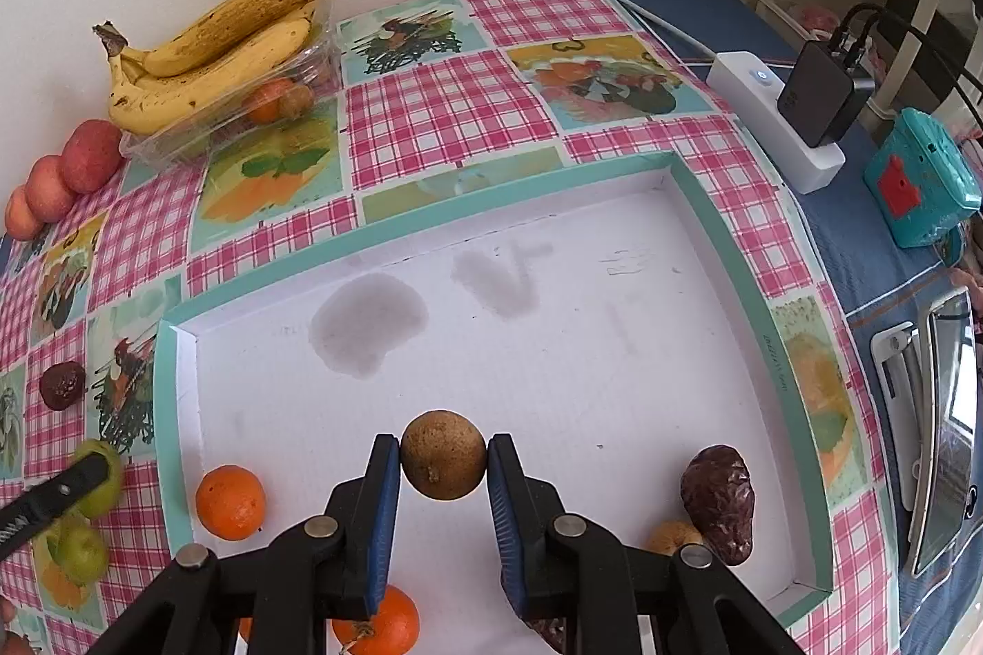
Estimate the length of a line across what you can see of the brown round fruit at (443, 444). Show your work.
Physical span ≈ 2.6 cm
Edge pixels: (443, 410), (443, 500)
Apparent span = 500 − 410 = 90 px
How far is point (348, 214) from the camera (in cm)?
22.9
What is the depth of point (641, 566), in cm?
6.6
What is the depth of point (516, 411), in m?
0.18
